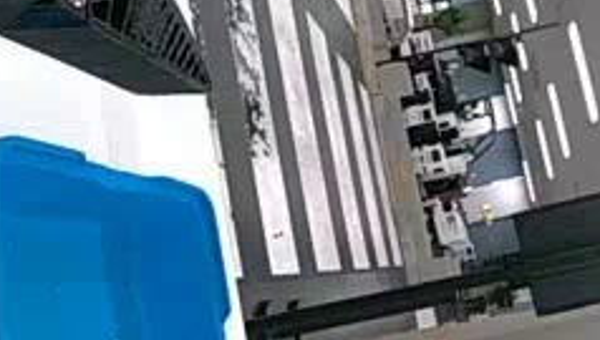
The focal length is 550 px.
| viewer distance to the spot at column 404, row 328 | 558.1 cm. |
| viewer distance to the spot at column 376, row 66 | 714.0 cm. |
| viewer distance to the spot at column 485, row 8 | 688.5 cm. |
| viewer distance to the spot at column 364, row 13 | 709.0 cm. |
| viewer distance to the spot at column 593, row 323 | 207.7 cm. |
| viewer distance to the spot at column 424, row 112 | 739.9 cm. |
